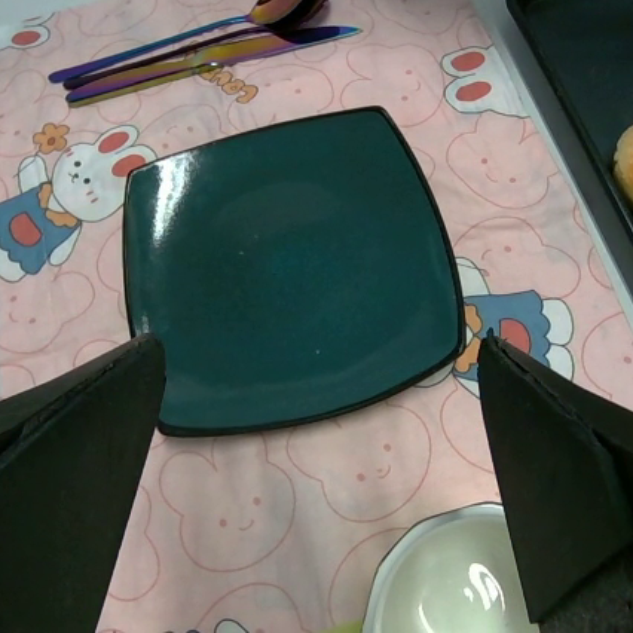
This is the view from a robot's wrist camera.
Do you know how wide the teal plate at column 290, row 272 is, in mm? About 186 mm
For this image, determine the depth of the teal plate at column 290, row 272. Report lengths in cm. About 33.4 cm
